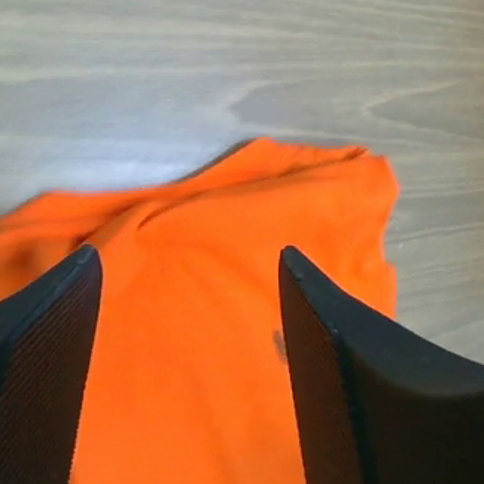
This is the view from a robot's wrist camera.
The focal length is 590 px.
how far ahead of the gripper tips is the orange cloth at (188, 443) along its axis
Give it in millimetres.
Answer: Roughly 5 mm.
